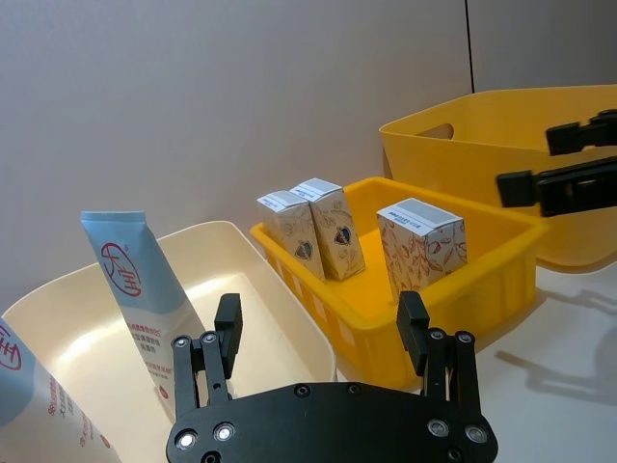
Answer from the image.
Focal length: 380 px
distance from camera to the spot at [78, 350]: 42 cm
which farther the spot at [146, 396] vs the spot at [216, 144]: the spot at [216, 144]
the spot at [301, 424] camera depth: 11 cm
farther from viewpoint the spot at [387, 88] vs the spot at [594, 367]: the spot at [387, 88]
